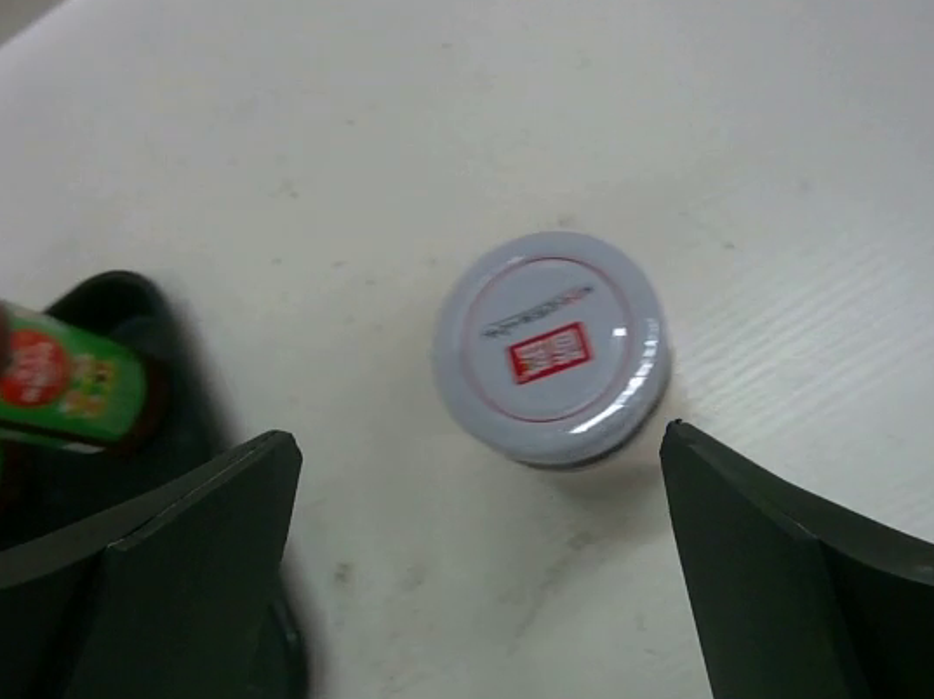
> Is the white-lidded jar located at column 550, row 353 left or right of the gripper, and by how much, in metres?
right by 0.018 metres
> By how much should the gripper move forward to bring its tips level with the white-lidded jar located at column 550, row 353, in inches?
about 1.2 inches
